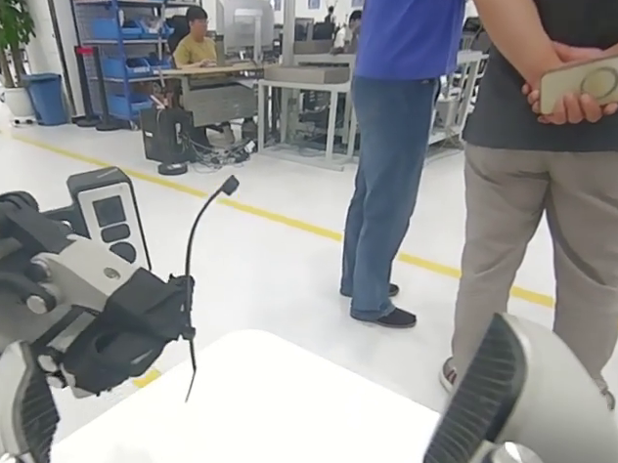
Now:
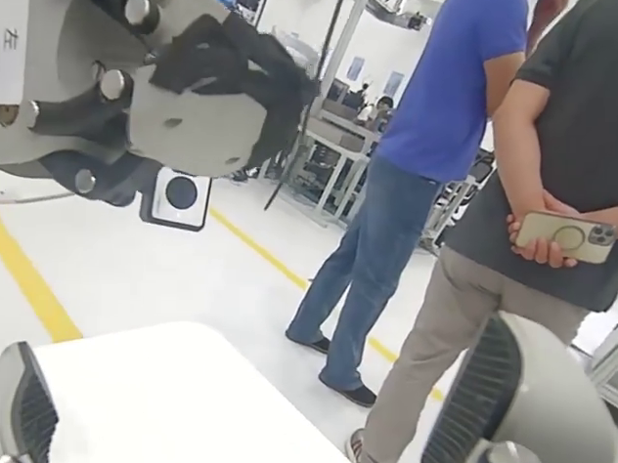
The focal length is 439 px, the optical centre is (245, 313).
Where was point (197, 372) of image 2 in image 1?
[256, 378]
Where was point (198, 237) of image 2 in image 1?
[224, 232]
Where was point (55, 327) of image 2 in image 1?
hidden
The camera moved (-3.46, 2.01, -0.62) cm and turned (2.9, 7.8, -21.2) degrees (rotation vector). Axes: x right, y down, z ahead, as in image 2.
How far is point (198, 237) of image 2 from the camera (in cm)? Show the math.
Same point in image 1: (224, 232)
Lens distortion: small
Corrected for the turn = (224, 232) rotated by (-2.9, -7.8, 21.2) degrees = (192, 240)
Parallax in x = 192 - 198 = -6 px, too small to triangulate
Depth by eye ≈ 264.1 cm
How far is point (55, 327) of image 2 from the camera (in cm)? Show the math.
Same point in image 1: hidden, so can't triangulate
Depth by eye ≈ 152.1 cm
